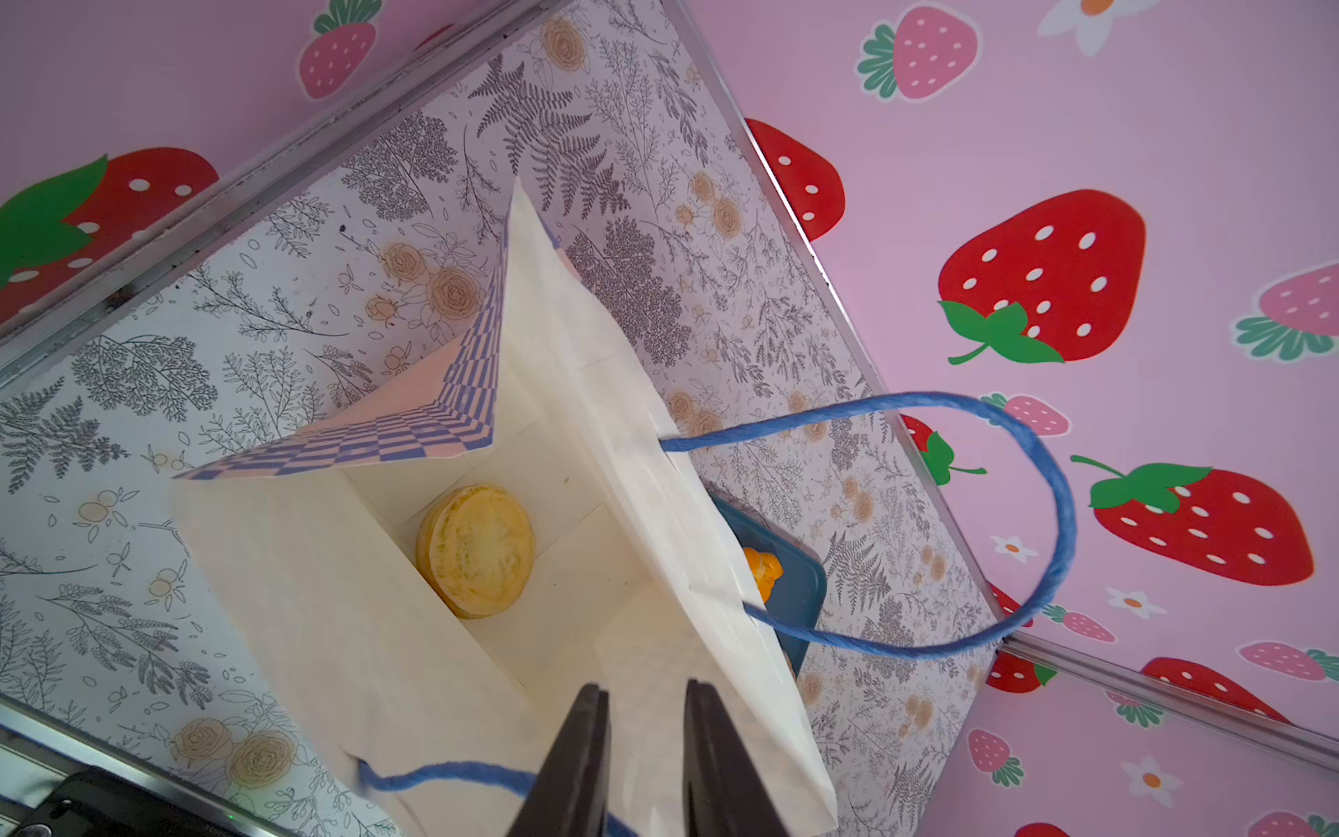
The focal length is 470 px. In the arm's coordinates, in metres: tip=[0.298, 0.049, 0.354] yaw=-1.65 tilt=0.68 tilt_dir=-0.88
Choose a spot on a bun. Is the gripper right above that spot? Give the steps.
Bun: at (475, 549)
Where the gripper would land: (459, 503)
Gap right in the image ≈ 0.009 m
Gap up in the image ≈ -0.031 m
Image right, in the arm's axes = (cos(yaw), sin(yaw)) = (cos(-1.65), sin(-1.65)) = (-0.079, -0.997)
Image up, in the arm's axes = (-sin(yaw), cos(yaw)) = (0.997, -0.079)
Move = gap right · image right + gap up · image up = 0.009 · (-0.079, -0.997) + (-0.031) · (0.997, -0.079) = (-0.032, -0.007) m
New position = tip + move = (0.298, 0.049) + (-0.032, -0.007) = (0.266, 0.042) m
Distance to move = √((-0.032)² + (-0.007)²) = 0.033 m
Lined up (within 0.02 m)? 0.033 ≥ 0.02, so no
